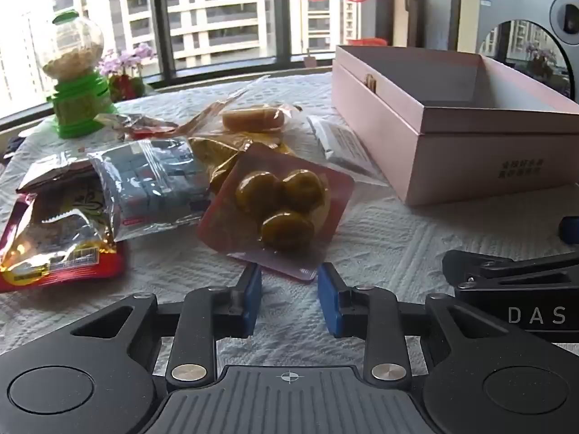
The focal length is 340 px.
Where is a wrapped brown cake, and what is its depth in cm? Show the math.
Position in the image: (254, 120)
Endpoints: (222, 120), (285, 120)
Size in pixels = 285 - 222 = 63 px
Real size: about 5.6 cm
Distance from the camera = focal length * real size / size in pixels = 340 * 5.6 / 63 = 30.2 cm
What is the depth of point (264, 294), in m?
0.166
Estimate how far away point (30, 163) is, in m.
0.287
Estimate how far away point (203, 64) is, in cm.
183.2
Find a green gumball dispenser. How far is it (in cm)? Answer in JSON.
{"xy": [77, 75], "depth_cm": 31.9}
